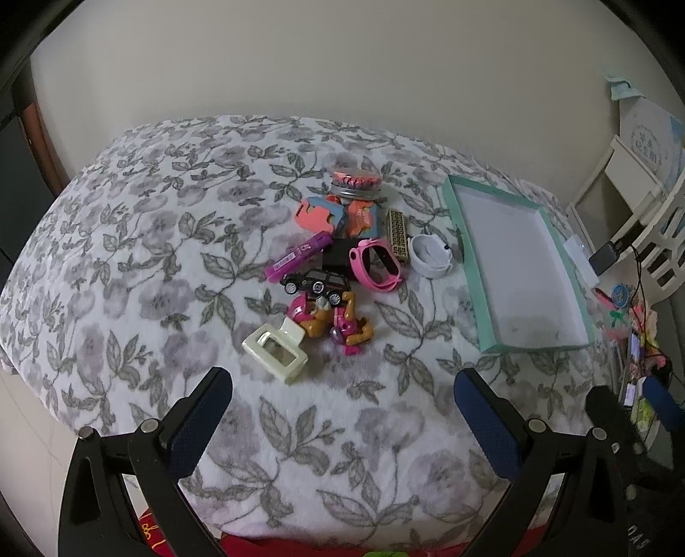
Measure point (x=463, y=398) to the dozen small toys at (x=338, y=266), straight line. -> 19.5cm
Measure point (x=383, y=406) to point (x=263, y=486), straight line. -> 13.3cm
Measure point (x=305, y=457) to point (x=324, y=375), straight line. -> 7.8cm
